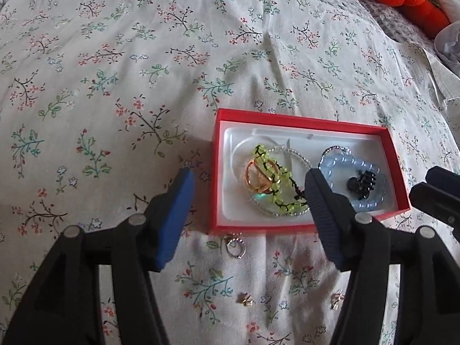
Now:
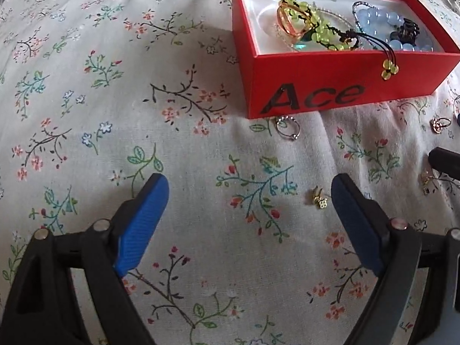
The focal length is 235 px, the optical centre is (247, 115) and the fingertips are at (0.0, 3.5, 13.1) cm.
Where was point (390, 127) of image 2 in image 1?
[319, 258]
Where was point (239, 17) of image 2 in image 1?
[215, 151]
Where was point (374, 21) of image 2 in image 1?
[338, 165]
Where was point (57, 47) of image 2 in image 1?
[52, 109]
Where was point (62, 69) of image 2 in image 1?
[55, 139]
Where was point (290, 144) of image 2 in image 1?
[234, 261]
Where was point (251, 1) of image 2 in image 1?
[231, 134]
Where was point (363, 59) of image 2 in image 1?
[303, 227]
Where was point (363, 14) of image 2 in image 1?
[328, 162]
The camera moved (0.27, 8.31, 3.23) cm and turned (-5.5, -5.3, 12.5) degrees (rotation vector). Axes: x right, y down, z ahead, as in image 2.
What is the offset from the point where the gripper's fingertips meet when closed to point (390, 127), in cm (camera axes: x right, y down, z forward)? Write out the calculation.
Same point in image 1: (319, 258)
Lens distortion: too large to triangulate
Depth ≈ 14.7 cm
Right of the camera ≈ 10.3 cm
Down from the camera ≈ 0.8 cm
From the fingertips = (right, down, depth) - fingertips = (10.3, 0.8, 14.7) - (0.0, 3.5, 13.1) = (10.3, -2.7, 1.6) cm
Would closing now pinch that exact spot? no
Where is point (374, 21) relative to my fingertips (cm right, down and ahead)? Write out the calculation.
Same point in image 1: (338, 165)
Lens distortion: too large to triangulate
Depth ≈ 15.5 cm
Right of the camera ≈ 10.0 cm
Down from the camera ≈ -7.4 cm
From the fingertips = (right, down, depth) - fingertips = (10.0, -7.4, 15.5) - (0.0, 3.5, 13.1) = (10.0, -10.9, 2.4) cm
Would closing now pinch that exact spot? no
